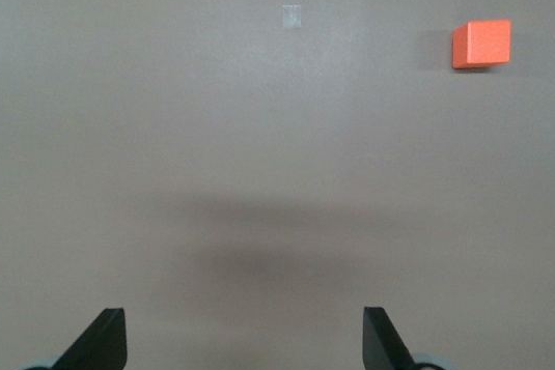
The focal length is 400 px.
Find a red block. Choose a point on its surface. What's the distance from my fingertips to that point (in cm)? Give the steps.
Where the fingertips would meet: pixel (245, 316), depth ≈ 16.4 cm
Red block: pixel (480, 43), depth ≈ 47.4 cm
Forward = object depth - fingertip depth = 47.4 - 16.4 = 31.0 cm
Right of the fingertips ≈ 26.0 cm
Down from the fingertips ≈ -20.6 cm
Straight-line distance = √(forward² + right² + down²) = √(31.0² + 26.0² + (-20.6)²) = 45.4 cm
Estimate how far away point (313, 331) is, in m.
0.58
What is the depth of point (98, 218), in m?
0.58
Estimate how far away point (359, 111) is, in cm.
53.8
